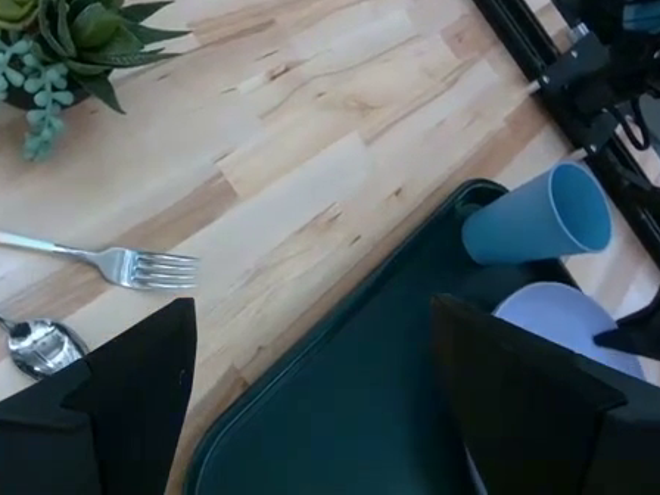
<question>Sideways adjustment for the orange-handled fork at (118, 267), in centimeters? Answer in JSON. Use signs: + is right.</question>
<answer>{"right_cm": -11}</answer>
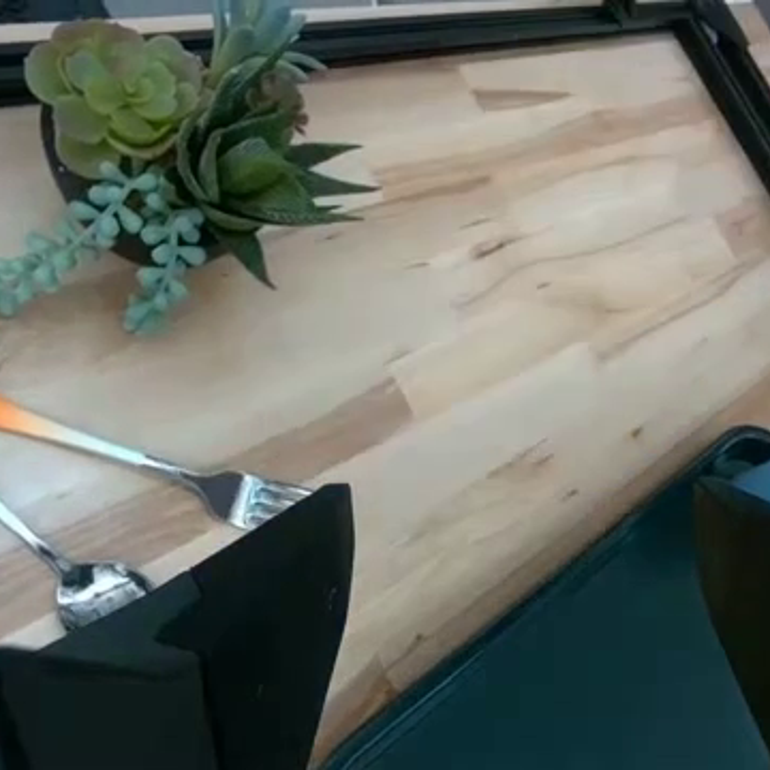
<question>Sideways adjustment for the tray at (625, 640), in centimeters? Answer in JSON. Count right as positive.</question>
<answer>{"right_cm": 9}</answer>
